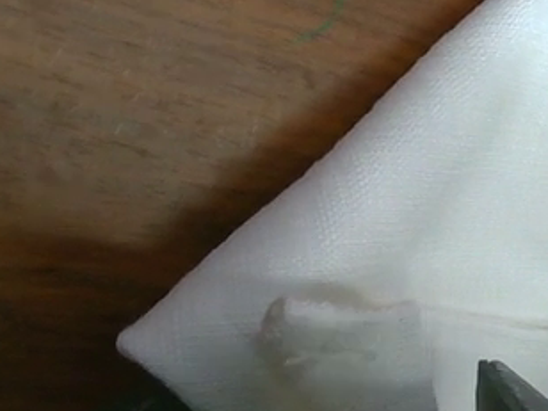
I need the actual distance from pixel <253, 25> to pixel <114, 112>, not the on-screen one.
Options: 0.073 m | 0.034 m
0.034 m
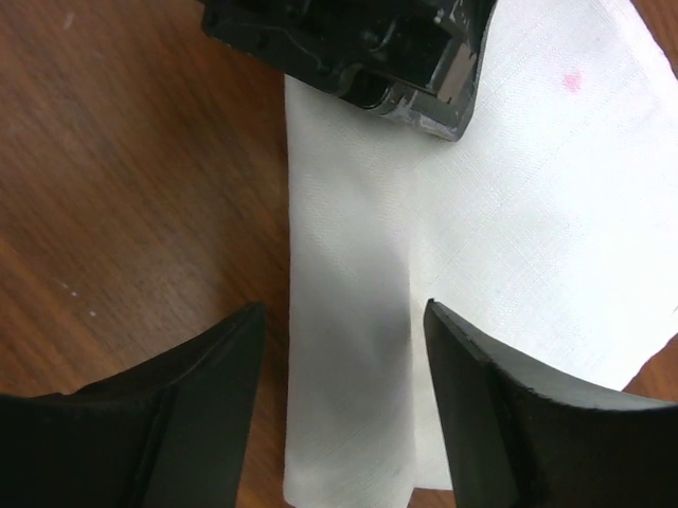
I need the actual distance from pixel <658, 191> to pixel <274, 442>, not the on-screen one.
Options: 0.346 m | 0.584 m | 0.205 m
0.205 m
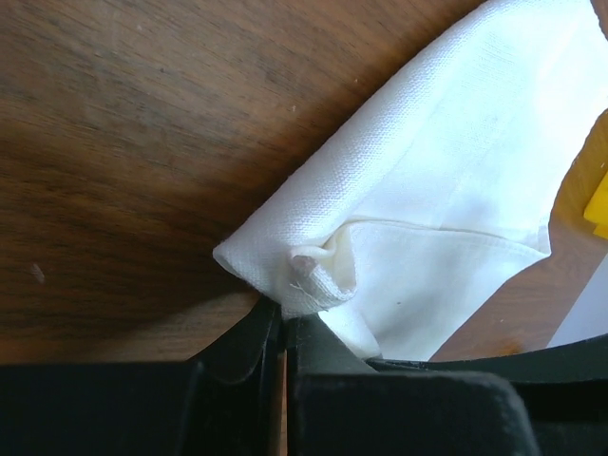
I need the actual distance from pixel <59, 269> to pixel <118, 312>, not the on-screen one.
0.024 m.
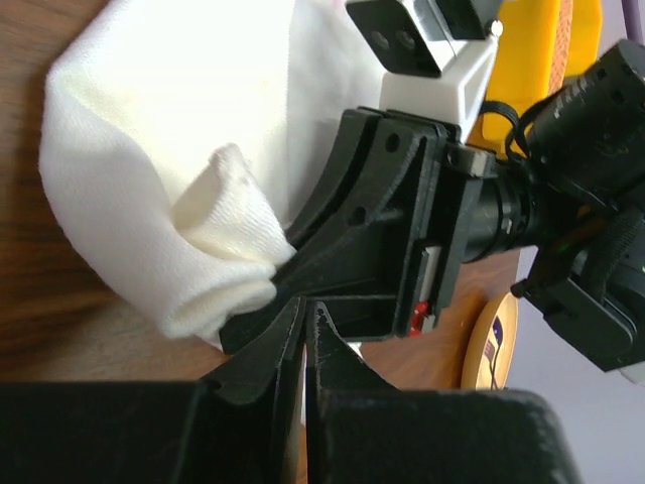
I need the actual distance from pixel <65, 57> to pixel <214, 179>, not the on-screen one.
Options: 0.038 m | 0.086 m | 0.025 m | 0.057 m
0.057 m
